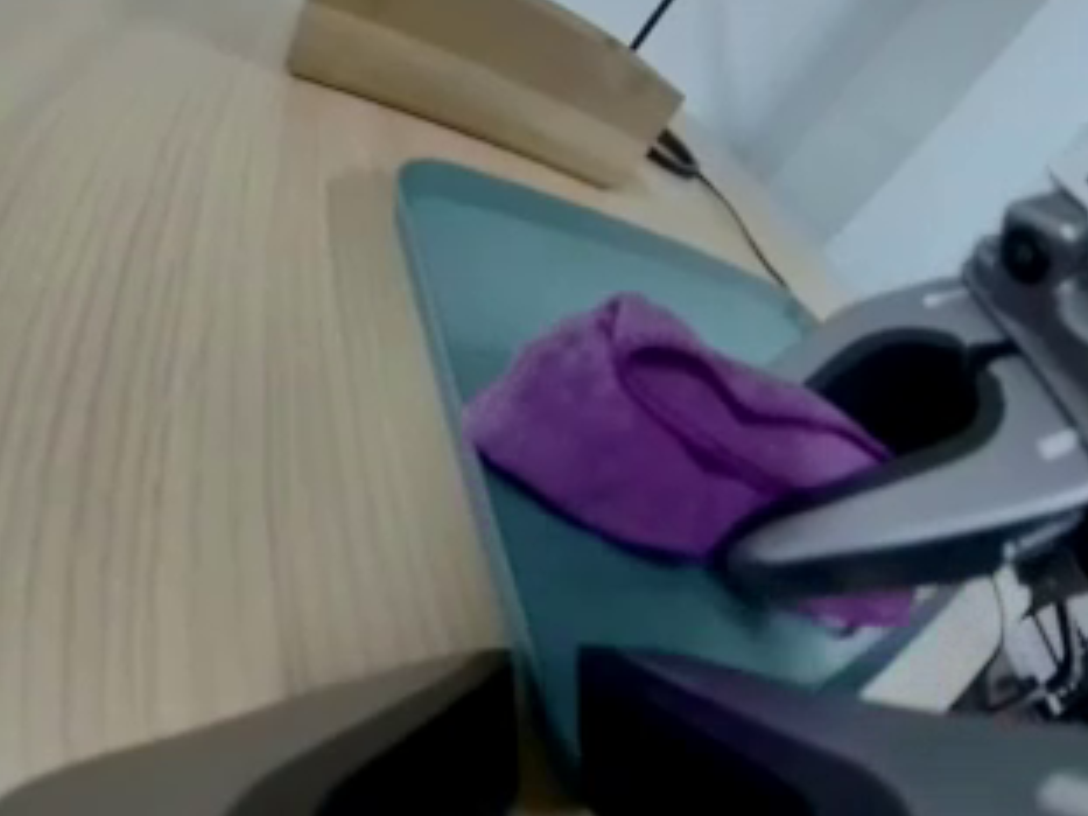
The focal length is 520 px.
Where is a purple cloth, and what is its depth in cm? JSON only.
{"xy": [617, 418], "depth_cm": 12.3}
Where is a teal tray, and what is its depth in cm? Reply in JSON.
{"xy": [509, 264], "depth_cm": 21.6}
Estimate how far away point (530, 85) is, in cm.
27.3
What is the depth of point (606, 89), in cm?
28.3
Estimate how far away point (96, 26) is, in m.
0.187
